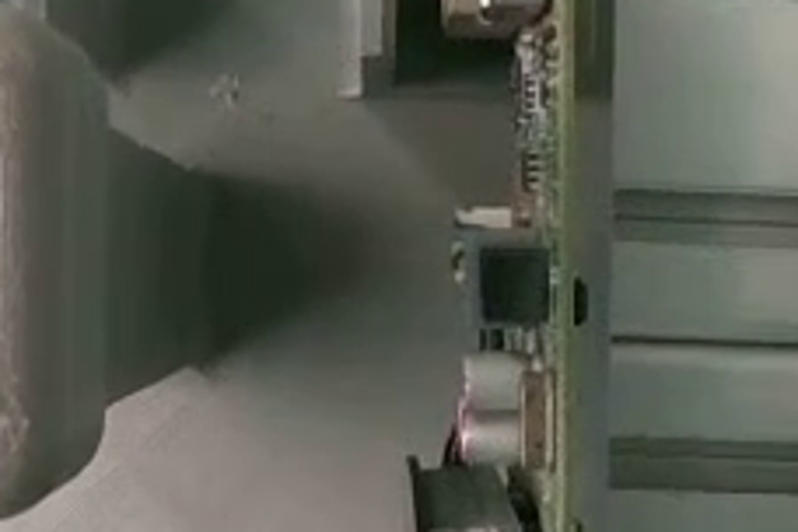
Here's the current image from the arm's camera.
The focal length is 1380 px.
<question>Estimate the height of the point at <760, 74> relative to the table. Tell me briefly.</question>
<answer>Its height is 0.0 inches.</answer>
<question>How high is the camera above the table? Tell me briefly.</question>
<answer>It's 8.5 inches up.</answer>
